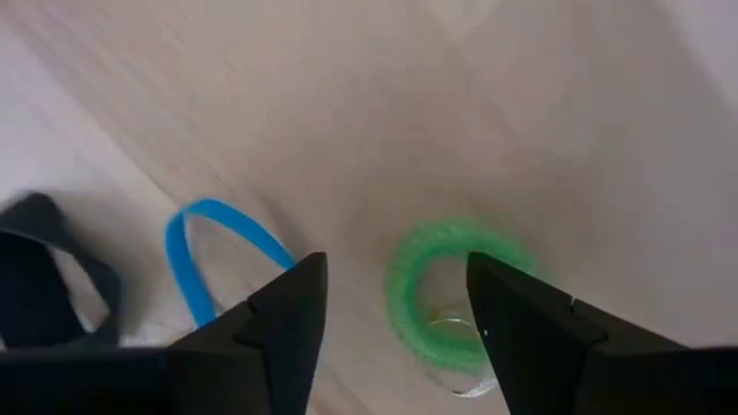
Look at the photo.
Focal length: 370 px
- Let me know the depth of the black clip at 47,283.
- 120 millimetres.
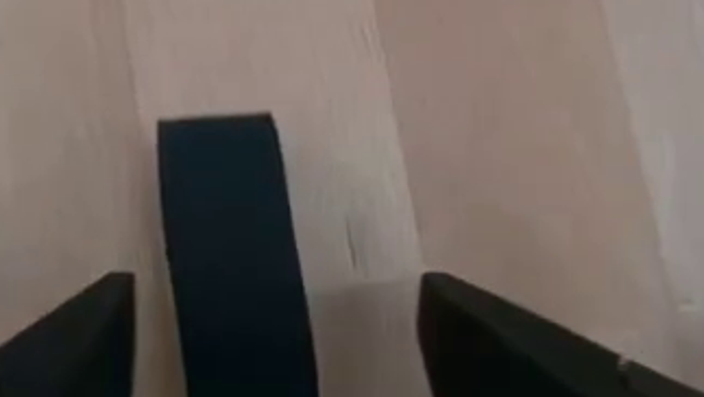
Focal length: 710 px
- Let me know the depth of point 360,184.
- 132 millimetres.
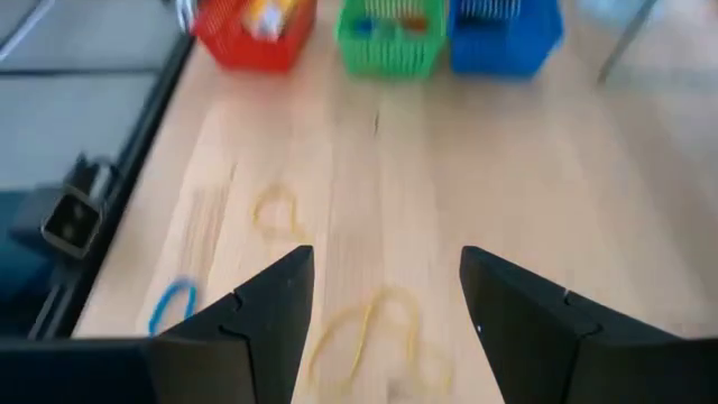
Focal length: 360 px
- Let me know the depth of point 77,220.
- 287 millimetres.
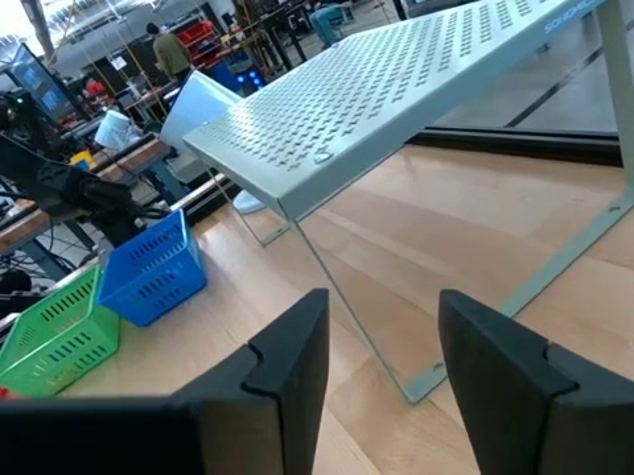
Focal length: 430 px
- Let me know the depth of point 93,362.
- 476 millimetres.
